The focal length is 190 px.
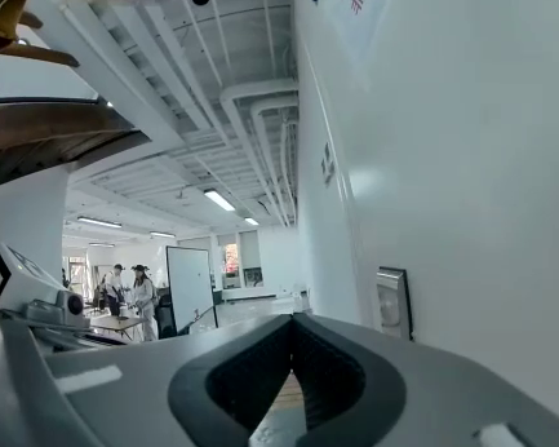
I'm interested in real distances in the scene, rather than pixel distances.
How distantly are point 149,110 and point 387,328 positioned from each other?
5.947 feet

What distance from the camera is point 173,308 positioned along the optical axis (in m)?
1.735

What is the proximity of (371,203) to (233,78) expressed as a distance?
1639mm

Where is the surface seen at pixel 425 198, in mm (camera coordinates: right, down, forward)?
(141, -25, 160)

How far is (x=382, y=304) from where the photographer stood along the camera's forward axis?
255 mm

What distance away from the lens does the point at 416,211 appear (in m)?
0.178

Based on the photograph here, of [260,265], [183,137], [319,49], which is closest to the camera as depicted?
[319,49]

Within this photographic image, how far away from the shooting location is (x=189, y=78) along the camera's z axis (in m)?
1.003

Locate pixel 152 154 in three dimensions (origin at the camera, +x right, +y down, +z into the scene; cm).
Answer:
(-131.5, -70.8, 179.0)

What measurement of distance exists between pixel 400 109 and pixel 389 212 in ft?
0.427

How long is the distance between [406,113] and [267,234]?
11.934 feet

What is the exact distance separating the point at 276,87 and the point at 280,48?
31.7cm

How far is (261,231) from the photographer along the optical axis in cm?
378.9

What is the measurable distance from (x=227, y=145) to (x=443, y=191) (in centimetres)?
191.9

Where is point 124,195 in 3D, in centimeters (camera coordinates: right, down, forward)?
(-255.9, -45.3, 277.9)

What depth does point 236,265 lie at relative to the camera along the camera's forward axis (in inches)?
143.56

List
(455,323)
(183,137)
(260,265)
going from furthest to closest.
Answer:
(260,265) > (183,137) > (455,323)

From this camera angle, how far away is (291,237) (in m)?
3.775

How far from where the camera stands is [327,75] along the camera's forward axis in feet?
1.296

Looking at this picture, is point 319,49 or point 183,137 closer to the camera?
point 319,49

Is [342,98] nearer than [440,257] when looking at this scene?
No

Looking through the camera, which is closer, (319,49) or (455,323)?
(455,323)

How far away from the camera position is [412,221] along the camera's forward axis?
18.7 centimetres
